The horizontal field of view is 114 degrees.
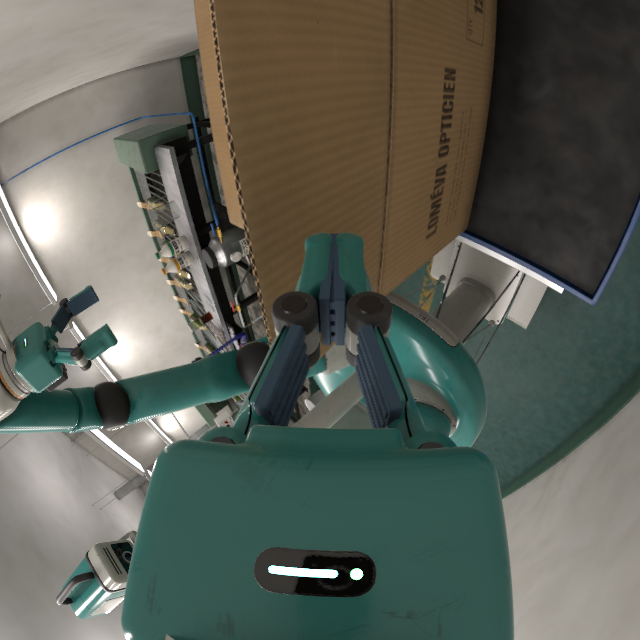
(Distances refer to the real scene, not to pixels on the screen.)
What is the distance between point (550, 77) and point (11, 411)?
2.464ft

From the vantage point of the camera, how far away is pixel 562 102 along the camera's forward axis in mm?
231

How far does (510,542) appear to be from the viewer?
115.0cm

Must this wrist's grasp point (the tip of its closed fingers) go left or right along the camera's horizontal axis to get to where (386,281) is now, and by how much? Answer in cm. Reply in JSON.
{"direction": "right", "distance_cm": 6.0}

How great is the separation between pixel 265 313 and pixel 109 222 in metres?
2.718

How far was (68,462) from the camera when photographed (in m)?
2.266

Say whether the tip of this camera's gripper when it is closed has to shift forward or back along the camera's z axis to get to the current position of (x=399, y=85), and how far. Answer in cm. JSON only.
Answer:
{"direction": "forward", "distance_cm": 4.8}

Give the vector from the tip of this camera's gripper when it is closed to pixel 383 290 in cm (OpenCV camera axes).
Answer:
(5.8, -1.0, 18.6)

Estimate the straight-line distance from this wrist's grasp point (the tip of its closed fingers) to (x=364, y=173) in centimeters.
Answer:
10.7

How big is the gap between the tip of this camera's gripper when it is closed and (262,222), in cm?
4.7

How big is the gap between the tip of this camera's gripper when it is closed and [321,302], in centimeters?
3.2

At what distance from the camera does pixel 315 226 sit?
0.187m

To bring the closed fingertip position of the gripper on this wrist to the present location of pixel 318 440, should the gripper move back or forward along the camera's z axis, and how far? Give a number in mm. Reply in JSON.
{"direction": "back", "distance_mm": 73}

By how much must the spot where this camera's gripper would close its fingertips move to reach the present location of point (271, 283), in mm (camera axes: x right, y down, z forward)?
(-33, -1, 43)

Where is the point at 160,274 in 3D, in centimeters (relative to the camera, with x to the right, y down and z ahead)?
(-151.7, -43.3, 277.8)

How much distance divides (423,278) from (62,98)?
272.7 centimetres

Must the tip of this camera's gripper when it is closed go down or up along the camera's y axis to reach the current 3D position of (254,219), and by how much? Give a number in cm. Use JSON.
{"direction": "up", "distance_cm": 2.8}

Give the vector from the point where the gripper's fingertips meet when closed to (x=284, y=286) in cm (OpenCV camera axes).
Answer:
(-2.7, 0.0, 5.4)

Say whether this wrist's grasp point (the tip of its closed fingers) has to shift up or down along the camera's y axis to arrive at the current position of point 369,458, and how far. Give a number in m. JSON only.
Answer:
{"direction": "down", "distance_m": 0.045}

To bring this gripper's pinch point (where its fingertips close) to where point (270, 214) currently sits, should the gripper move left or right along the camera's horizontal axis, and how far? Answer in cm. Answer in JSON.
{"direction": "left", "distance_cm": 3.1}
